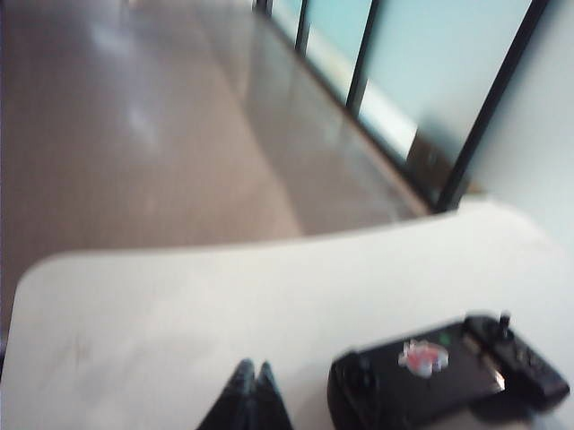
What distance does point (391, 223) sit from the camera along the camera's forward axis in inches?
68.16

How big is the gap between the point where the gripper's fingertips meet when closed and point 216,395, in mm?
289

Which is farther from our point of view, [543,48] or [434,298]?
[543,48]

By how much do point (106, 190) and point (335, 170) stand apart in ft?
3.337

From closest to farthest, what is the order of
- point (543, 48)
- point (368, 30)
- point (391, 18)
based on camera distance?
point (543, 48), point (391, 18), point (368, 30)

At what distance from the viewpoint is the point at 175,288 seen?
43.2cm

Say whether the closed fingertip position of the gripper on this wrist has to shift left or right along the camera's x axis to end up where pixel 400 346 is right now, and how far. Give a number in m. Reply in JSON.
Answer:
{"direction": "right", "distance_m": 0.112}

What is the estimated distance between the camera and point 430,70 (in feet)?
5.879

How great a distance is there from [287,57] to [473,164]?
185.3 centimetres

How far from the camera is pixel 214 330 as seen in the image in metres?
0.402

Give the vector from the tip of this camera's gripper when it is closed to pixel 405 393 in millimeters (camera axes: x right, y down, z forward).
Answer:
(105, 116, 259)

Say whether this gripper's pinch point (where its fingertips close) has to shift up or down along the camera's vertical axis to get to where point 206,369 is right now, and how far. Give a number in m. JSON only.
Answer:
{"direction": "down", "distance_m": 0.101}

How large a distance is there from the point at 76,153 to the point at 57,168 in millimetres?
125

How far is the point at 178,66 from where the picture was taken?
2.533 meters

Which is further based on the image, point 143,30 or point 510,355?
point 143,30

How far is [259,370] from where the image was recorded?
0.379 metres

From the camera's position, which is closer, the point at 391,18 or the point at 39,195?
the point at 39,195

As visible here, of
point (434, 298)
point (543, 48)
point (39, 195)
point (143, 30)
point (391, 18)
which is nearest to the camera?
point (434, 298)

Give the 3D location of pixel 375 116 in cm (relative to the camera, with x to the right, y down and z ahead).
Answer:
(43.7, -53.9, 220.7)

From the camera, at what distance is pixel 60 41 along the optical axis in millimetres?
2479

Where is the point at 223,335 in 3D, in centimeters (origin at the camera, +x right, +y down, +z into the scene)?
(-7.0, 11.7, 40.0)

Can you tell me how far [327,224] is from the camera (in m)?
1.655

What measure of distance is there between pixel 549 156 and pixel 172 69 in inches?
81.49

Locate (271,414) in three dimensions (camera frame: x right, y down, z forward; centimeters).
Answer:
(-0.4, 3.8, 7.9)

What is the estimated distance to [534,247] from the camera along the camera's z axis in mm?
615

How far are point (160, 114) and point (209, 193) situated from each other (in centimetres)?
66.8

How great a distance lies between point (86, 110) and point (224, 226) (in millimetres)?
1008
